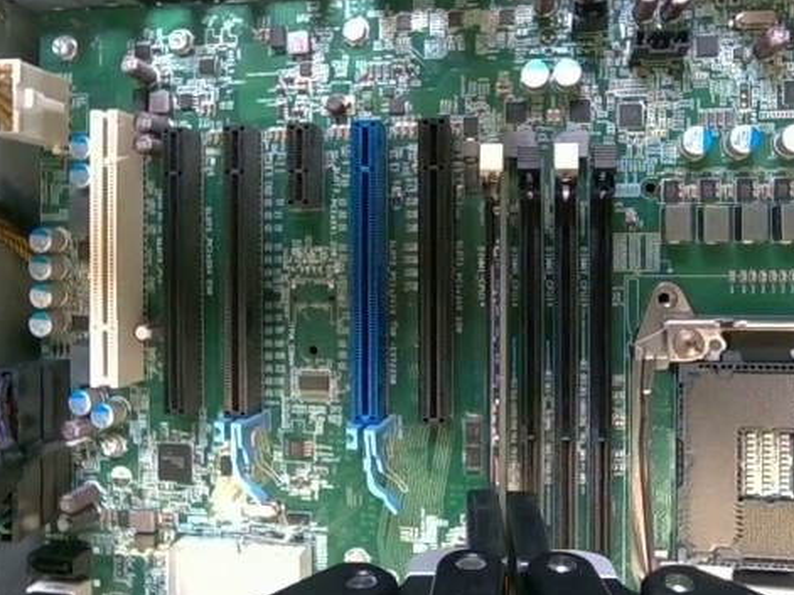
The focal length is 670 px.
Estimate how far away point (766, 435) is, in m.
0.189
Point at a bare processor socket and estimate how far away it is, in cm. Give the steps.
Pixel: (771, 457)
Edges: (771, 366), (771, 563)
Span in pixels = 563 - 366 = 197 px
Physical span ~ 5.7 cm
Depth = focal length * physical span / span in pixels = 670 * 5.7 / 197 = 19.4 cm
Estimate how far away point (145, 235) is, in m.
0.216
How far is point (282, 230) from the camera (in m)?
0.211
